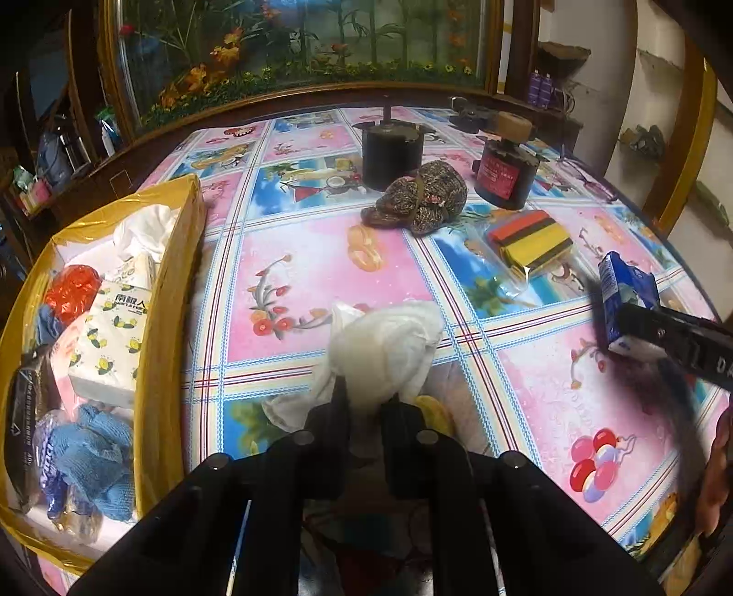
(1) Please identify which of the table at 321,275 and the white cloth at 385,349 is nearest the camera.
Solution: The white cloth is nearer the lens.
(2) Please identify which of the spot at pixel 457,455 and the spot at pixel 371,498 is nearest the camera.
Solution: The spot at pixel 457,455 is nearer the lens.
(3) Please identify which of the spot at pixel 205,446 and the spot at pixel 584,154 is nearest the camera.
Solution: The spot at pixel 205,446 is nearer the lens.
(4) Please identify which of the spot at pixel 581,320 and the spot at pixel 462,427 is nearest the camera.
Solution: The spot at pixel 462,427 is nearer the lens.
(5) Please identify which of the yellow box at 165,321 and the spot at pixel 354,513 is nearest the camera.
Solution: The spot at pixel 354,513 is nearer the lens.
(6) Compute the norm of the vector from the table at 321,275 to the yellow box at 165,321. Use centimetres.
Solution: ~10.4 centimeters
